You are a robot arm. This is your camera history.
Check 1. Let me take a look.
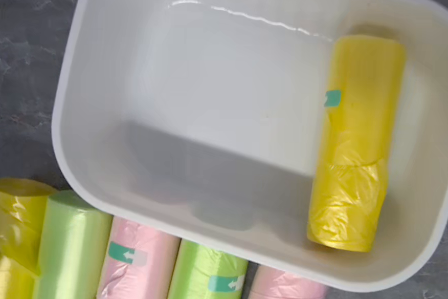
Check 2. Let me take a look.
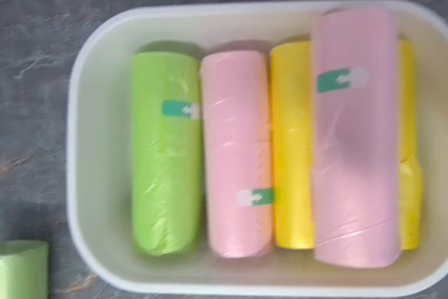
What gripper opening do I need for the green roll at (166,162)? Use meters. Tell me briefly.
0.047 meters, roughly.

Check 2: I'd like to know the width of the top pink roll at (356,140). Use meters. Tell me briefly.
Best guess: 0.047 meters.

